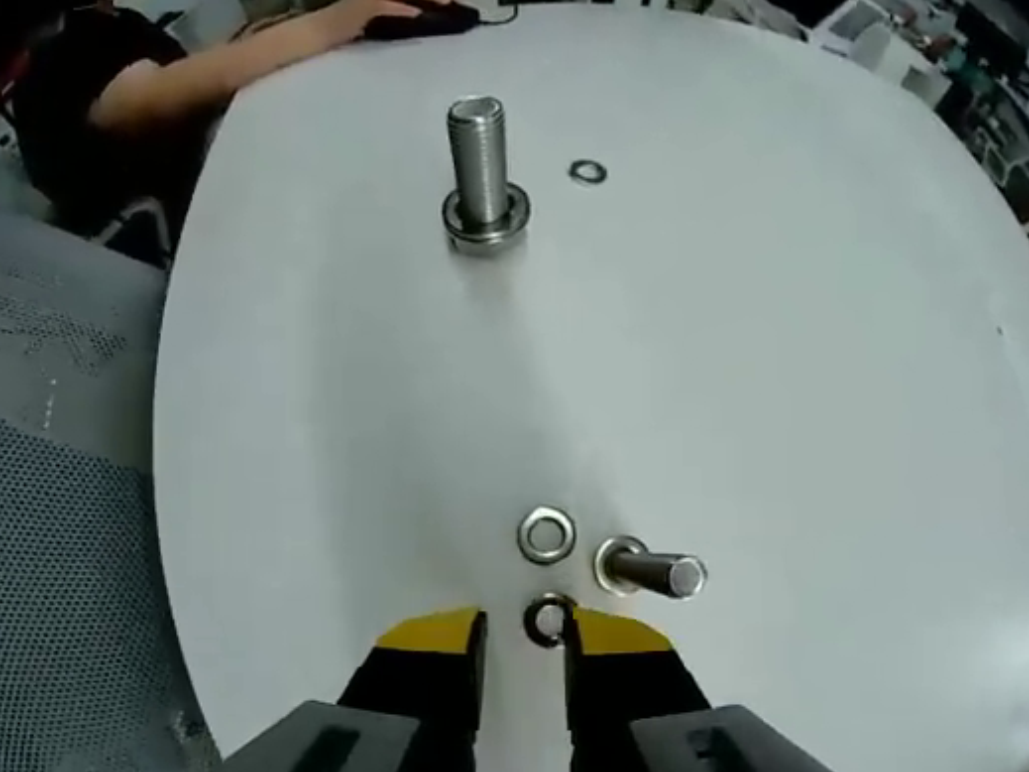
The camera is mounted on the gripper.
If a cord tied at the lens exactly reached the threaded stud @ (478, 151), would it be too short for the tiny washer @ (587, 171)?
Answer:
yes
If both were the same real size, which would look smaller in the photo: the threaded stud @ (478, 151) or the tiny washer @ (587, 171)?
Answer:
the tiny washer
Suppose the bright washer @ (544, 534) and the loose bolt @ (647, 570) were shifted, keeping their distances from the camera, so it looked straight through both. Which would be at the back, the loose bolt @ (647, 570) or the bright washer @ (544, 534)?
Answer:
the bright washer
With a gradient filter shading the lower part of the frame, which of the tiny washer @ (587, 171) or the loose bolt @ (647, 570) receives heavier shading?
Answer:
the loose bolt
